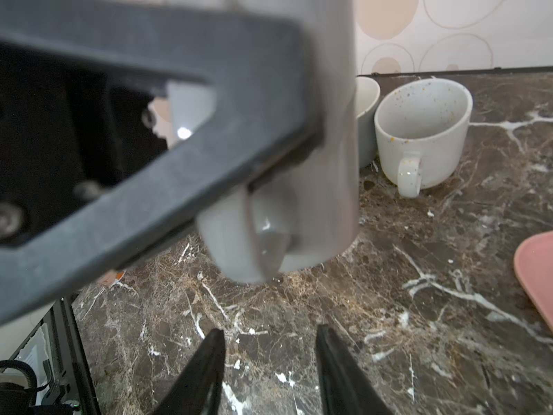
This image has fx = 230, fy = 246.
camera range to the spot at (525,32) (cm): 33
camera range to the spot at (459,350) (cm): 22
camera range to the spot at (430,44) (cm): 40
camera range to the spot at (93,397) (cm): 36
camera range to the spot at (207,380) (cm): 7
